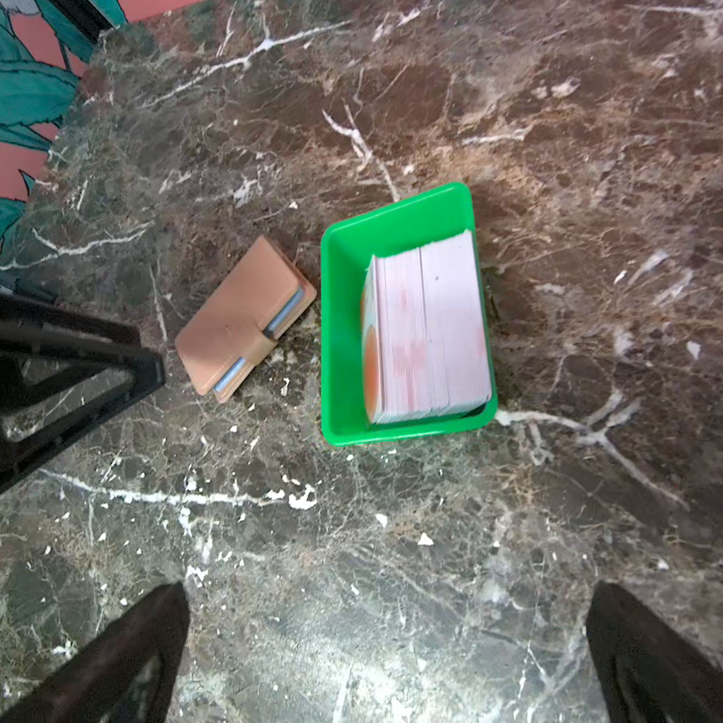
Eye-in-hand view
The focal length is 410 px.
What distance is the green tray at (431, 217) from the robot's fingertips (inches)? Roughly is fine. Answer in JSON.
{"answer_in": 8}

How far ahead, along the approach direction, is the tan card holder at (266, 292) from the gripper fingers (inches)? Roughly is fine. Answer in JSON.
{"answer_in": 9}

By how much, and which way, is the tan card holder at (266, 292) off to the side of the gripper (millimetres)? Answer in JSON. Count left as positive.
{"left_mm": 85}

